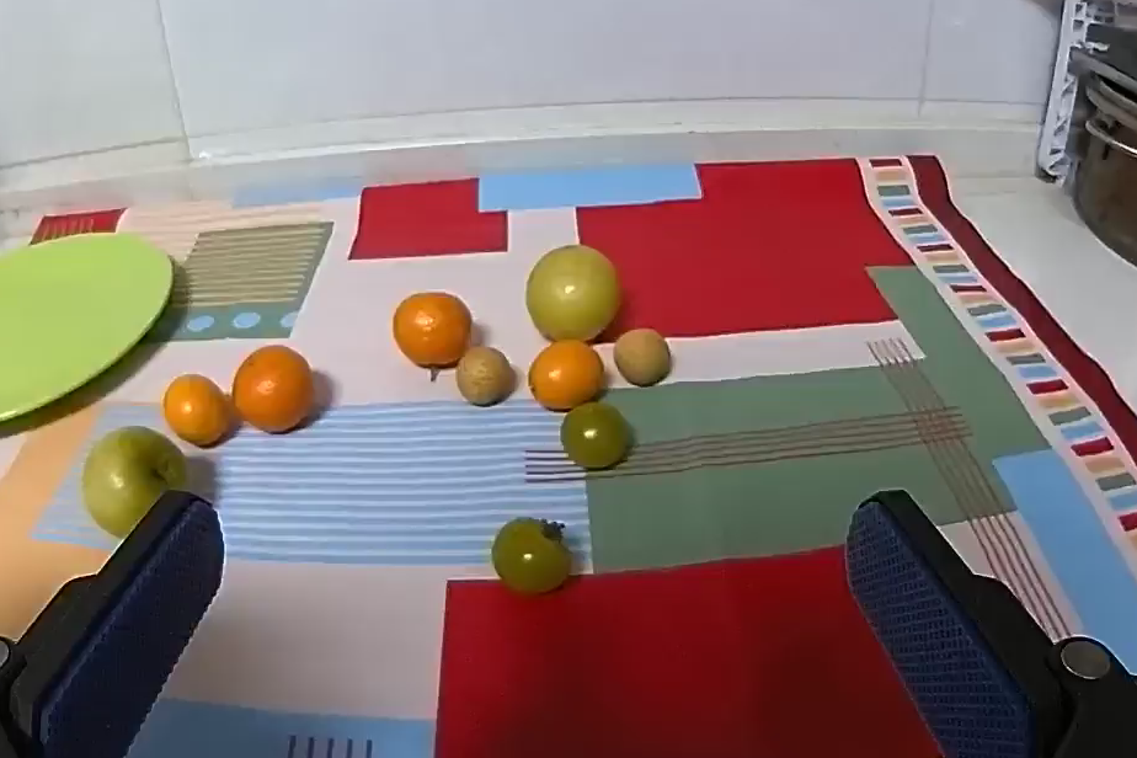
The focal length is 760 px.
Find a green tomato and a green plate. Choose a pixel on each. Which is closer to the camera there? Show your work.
Green tomato: at (527, 551), depth ≈ 25.4 cm
Green plate: at (42, 318), depth ≈ 42.8 cm
Comparison: 25.4 < 42.8
Answer: green tomato
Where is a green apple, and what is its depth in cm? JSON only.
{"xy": [131, 468], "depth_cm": 26.4}
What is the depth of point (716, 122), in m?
0.544
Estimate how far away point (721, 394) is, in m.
0.352
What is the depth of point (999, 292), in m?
0.410
